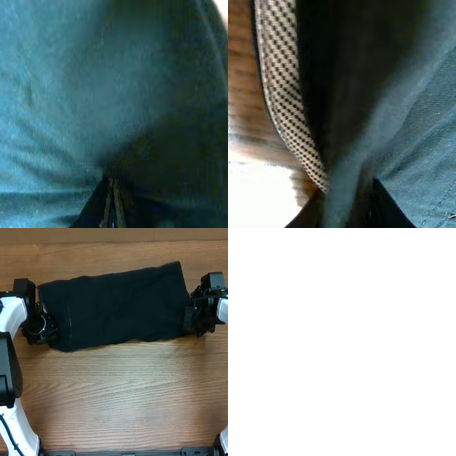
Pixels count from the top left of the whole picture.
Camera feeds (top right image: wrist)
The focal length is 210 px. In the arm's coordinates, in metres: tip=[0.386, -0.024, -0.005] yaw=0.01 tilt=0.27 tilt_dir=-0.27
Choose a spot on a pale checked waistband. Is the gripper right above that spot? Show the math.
Pale checked waistband: at (286, 108)
Where the gripper would land: (346, 173)
Gap right in the image ≈ -0.023 m
Gap up in the image ≈ 0.042 m
Image right, in the arm's axes = (cos(yaw), sin(yaw)) = (cos(0.01), sin(0.01)) = (1.000, 0.010)
Image up, in the arm's axes = (-sin(yaw), cos(yaw)) = (-0.010, 1.000)
Move = gap right · image right + gap up · image up = -0.023 · (1.000, 0.010) + 0.042 · (-0.010, 1.000) = (-0.023, 0.042) m
Target = tip + move = (0.386, -0.024) + (-0.023, 0.042) = (0.363, 0.018) m
Length of the move = √((-0.023)² + 0.042²) = 0.048 m
Lined up (within 0.02 m)? 0.048 ≥ 0.02, so no
